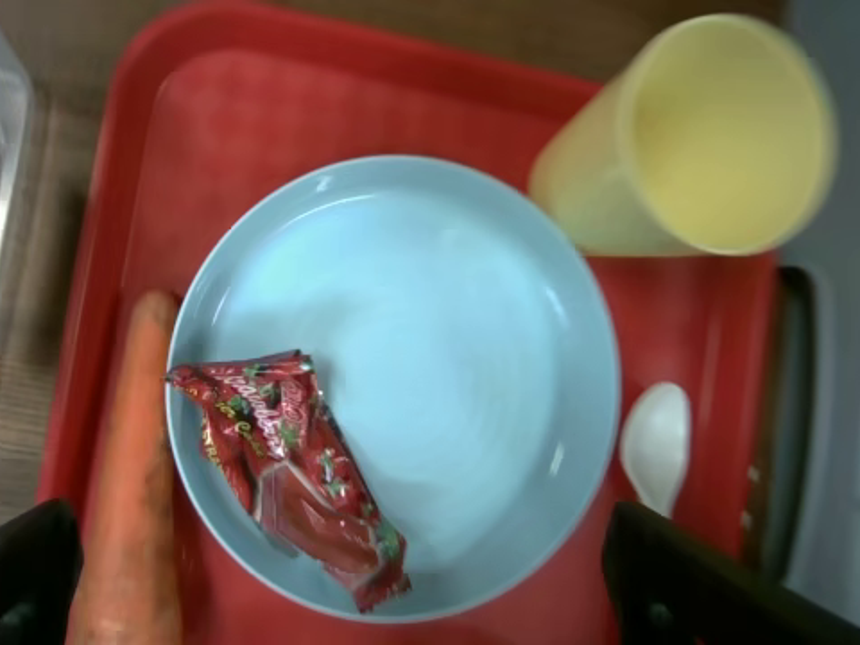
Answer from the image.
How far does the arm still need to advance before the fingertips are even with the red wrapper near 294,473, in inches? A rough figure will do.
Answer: Something like 4 inches.
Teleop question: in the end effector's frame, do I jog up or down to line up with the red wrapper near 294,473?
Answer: Move the gripper down.
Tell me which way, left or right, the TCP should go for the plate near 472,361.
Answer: It's right for the plate near 472,361.
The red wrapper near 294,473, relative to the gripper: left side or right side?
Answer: I'd say left.
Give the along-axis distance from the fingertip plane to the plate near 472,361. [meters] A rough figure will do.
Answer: I'd say 0.15 meters.
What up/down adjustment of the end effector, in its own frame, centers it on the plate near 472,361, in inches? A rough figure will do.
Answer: Shift 2 inches down.
